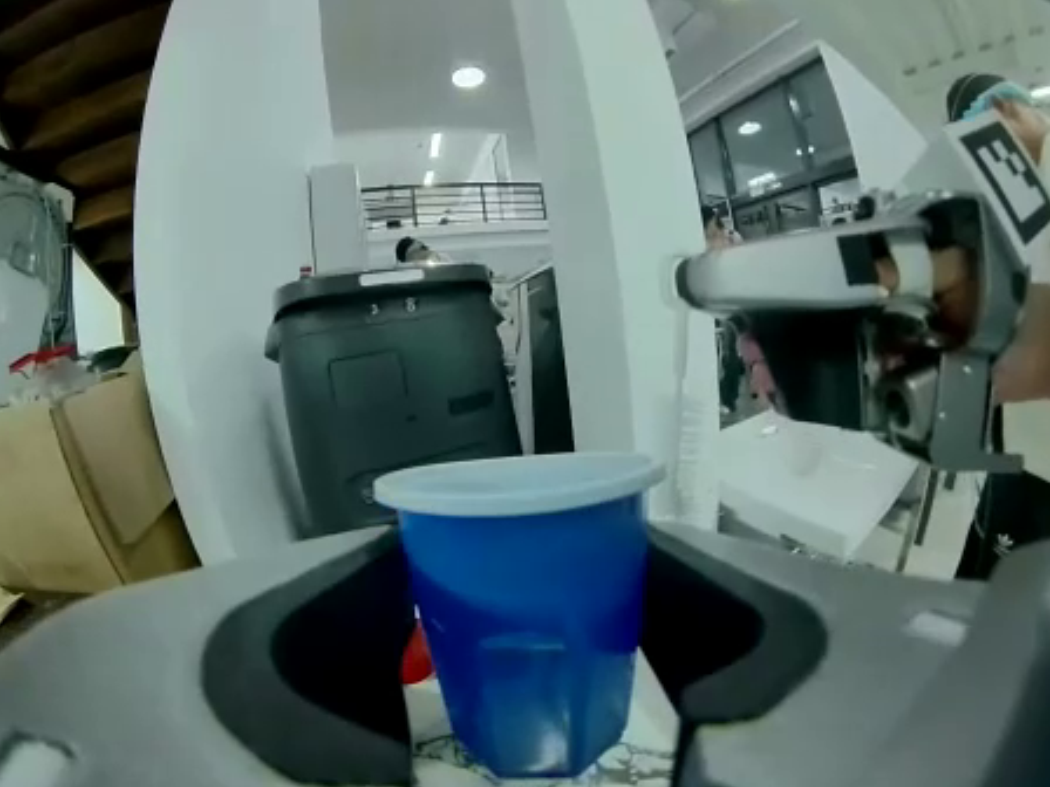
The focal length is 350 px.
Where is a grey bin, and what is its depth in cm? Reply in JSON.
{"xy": [392, 359], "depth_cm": 70.2}
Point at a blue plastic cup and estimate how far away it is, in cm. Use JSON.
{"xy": [528, 553], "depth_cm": 6.2}
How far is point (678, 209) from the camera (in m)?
0.56
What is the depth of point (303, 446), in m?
0.67
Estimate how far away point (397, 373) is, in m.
0.71
